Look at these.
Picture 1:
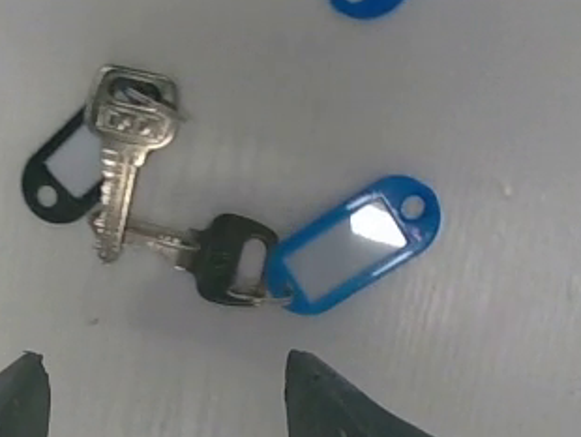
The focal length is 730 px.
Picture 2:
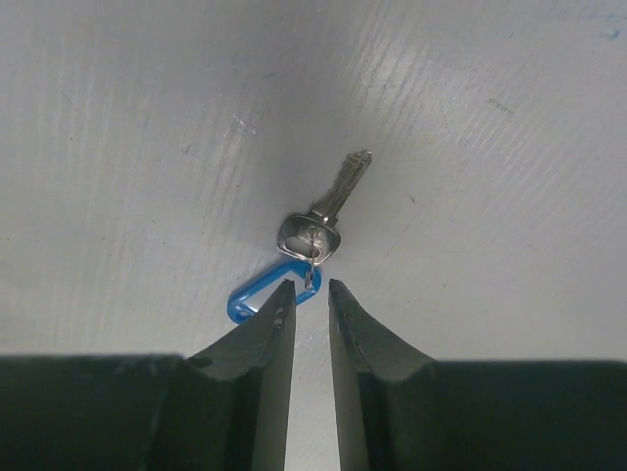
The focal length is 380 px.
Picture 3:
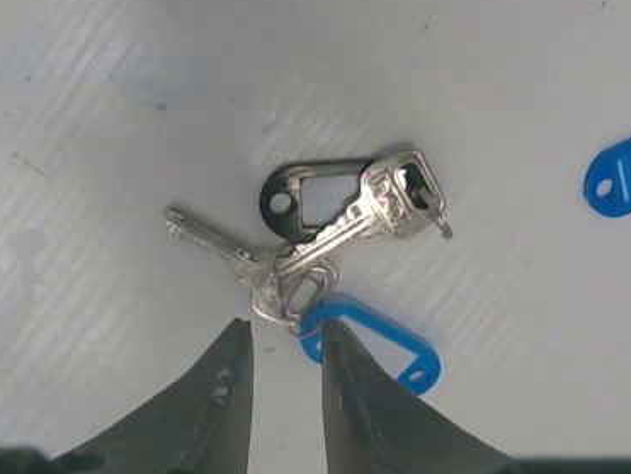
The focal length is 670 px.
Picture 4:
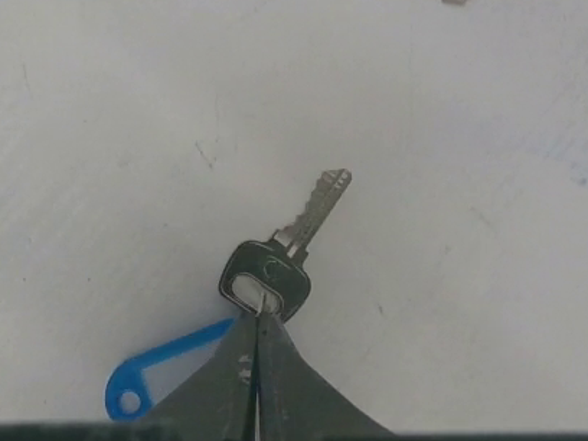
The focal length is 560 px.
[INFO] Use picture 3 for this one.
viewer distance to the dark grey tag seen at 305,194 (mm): 183
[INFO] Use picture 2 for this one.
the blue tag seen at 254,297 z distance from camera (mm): 172
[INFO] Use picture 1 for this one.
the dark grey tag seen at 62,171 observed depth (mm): 198
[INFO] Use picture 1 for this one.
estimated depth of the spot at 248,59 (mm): 197
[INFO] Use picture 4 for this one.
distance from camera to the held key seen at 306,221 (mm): 166
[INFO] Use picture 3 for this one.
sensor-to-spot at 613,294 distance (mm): 217
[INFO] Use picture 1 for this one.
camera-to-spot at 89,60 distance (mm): 197
